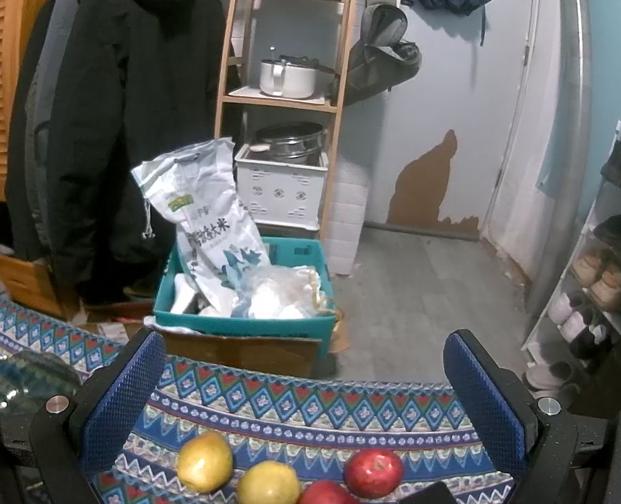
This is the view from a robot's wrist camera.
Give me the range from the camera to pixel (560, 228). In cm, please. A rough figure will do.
That's 114 cm.
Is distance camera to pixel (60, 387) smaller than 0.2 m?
no
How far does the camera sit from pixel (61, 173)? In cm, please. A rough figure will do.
Depth: 53 cm.
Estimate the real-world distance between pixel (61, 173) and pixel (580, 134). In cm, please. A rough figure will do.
I'd say 167 cm.
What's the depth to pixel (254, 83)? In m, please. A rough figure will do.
Close to 0.96 m.
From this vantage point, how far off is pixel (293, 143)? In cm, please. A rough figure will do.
Approximately 89 cm.
